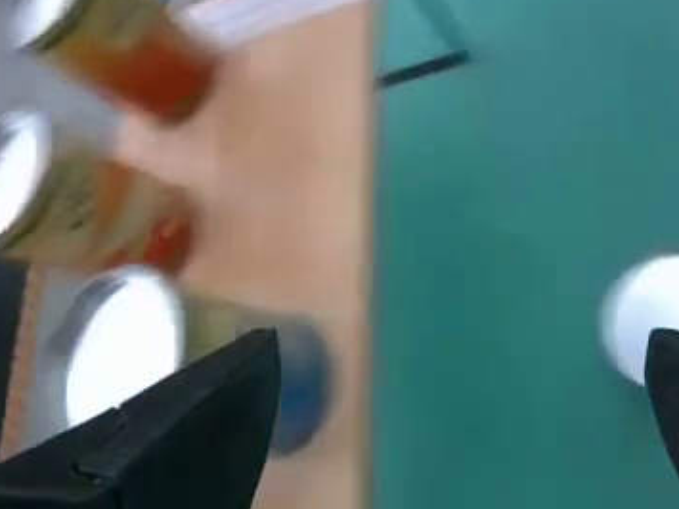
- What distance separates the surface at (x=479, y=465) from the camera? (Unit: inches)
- 15.1 inches.
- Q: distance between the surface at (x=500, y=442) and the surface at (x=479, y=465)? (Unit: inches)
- 0.8 inches.
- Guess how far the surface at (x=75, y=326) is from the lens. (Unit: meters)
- 0.248 meters.
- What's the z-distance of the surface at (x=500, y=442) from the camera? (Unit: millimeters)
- 380 millimeters.
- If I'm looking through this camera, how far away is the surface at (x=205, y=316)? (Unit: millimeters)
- 237 millimeters.
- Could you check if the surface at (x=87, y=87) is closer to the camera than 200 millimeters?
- No.
